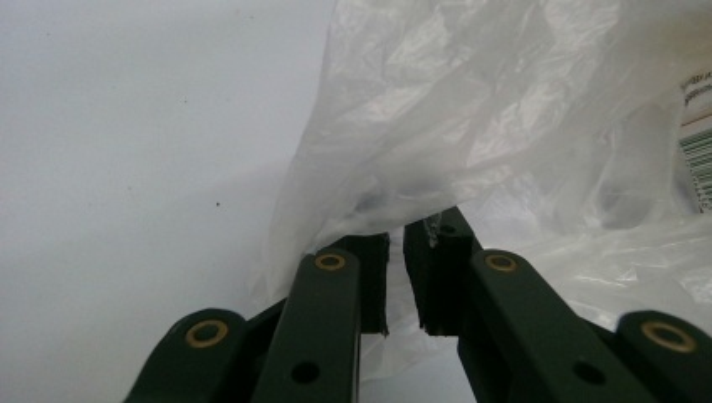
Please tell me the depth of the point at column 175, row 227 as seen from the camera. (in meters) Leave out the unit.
0.10

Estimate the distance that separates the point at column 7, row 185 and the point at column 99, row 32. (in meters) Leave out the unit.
0.05

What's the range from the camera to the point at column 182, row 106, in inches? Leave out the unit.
4

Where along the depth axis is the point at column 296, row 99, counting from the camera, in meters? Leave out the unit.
0.12

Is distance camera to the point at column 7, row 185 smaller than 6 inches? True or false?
True

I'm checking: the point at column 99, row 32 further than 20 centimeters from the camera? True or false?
False

